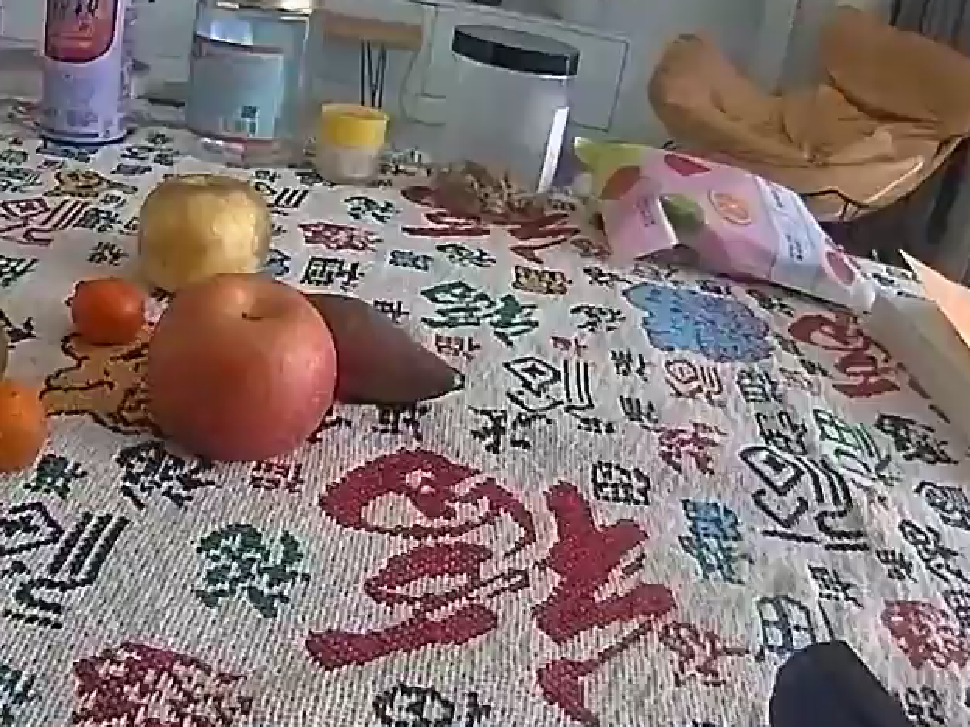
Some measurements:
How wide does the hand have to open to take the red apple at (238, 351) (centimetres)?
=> 6.6 centimetres
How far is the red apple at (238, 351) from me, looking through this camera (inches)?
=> 12.5 inches
